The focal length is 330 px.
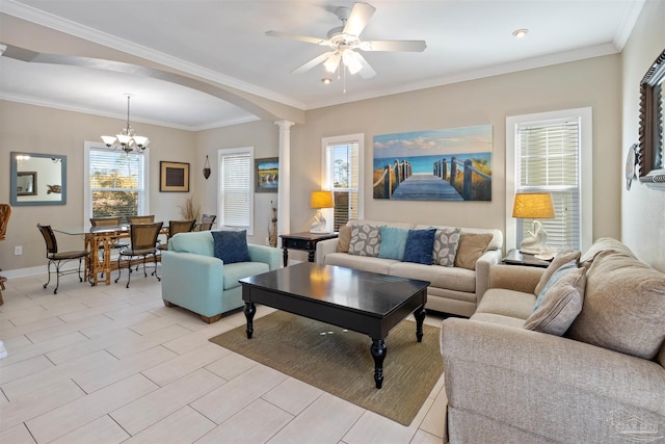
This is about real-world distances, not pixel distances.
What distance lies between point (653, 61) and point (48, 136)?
23.9 feet

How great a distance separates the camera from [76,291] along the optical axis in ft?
14.0

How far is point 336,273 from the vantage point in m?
3.15

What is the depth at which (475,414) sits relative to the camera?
1.49 metres

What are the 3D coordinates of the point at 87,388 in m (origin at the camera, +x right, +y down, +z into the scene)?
(-1.58, 1.07, 2.15)

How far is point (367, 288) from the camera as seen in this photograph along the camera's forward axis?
2.67m

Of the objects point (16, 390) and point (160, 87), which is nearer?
point (16, 390)

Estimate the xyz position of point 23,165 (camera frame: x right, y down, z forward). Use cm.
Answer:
(-468, -85, 504)

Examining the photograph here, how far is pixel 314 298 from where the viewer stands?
2.42 metres

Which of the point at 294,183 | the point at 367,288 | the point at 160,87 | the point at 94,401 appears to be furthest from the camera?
the point at 294,183

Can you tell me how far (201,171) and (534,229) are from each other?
6.37m

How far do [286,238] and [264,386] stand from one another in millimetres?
2755

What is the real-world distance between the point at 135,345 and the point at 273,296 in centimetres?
124

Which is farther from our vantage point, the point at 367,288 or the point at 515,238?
the point at 515,238

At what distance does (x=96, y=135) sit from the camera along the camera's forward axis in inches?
229

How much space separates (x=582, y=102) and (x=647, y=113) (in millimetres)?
1511

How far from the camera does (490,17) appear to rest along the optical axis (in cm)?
279

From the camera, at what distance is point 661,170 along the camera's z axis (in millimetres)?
1827

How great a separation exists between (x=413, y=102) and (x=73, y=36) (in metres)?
3.69

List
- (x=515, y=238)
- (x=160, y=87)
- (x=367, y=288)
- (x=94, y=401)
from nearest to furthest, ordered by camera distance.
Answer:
(x=94, y=401)
(x=367, y=288)
(x=515, y=238)
(x=160, y=87)

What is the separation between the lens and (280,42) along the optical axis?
325 cm

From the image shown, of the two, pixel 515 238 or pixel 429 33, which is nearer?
pixel 429 33

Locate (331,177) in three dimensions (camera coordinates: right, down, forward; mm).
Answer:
(-8, -707, 5266)
